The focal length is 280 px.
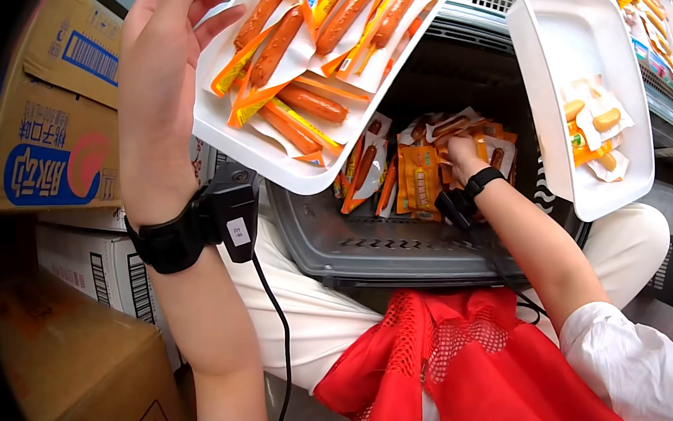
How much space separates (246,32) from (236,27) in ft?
0.084

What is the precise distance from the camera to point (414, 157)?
576 mm

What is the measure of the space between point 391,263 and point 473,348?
14.5cm

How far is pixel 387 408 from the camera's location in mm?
206

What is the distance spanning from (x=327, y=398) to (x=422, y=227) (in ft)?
1.426

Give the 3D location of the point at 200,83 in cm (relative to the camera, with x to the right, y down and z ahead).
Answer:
(-17.6, -15.1, 29.0)

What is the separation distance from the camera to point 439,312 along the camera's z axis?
0.348 meters

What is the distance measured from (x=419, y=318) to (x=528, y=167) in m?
0.383

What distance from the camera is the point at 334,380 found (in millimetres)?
311

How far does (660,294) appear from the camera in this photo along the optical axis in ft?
1.581

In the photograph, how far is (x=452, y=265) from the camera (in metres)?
0.344

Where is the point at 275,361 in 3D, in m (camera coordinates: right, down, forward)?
(-0.076, 0.165, 0.279)

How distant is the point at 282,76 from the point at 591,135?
1.371 ft

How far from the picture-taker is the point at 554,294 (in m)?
0.215

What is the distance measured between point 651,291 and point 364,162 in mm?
1223

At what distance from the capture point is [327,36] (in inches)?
10.74

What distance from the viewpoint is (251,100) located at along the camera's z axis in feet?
0.929

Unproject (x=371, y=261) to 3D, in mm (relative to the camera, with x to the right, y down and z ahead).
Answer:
(43, 64, 344)
